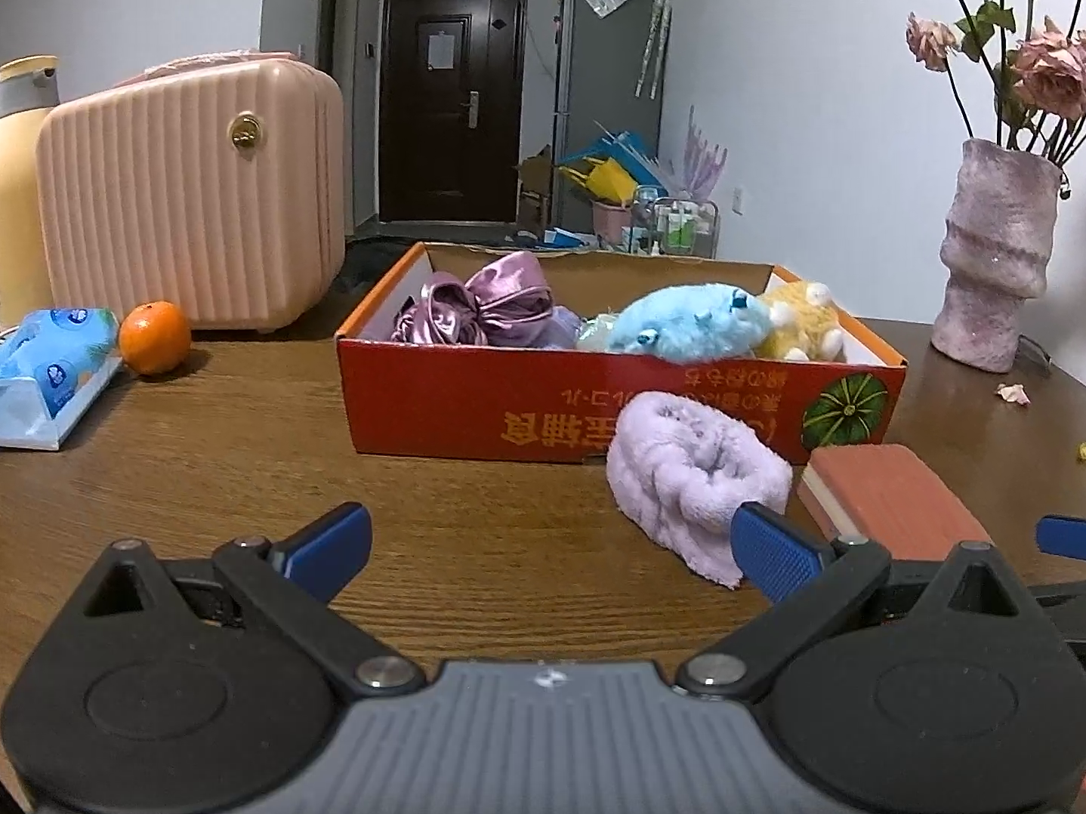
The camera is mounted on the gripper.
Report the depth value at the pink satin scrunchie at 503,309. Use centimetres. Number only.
35.8
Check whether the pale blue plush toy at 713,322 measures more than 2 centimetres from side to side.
Yes
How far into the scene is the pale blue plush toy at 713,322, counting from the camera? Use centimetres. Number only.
26.4
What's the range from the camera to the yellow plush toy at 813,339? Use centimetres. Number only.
33.5
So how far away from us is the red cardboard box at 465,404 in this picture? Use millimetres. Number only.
291
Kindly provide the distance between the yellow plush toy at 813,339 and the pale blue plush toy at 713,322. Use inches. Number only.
4.5
